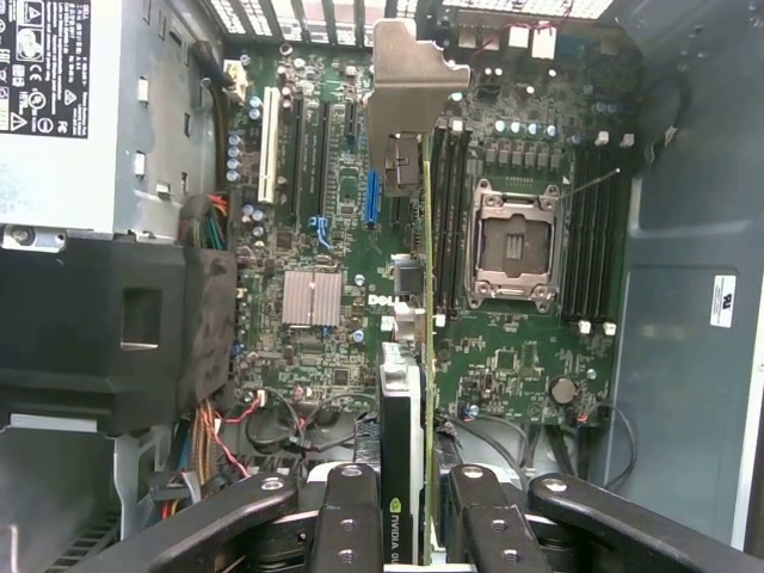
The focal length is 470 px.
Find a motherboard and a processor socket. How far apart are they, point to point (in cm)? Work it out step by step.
Motherboard: at (531, 146), depth ≈ 37.1 cm
Processor socket: at (516, 229), depth ≈ 37.3 cm
Offset across the image ≈ 6.7 cm
Depth offset = 37.3 - 37.1 = 0.2 cm
Distance = √(offset across the image² + depth offset²) = √(6.7² + 0.2²) = 6.7 cm
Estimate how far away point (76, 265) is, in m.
0.223
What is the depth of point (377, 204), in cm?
36.9
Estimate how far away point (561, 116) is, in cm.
37.1
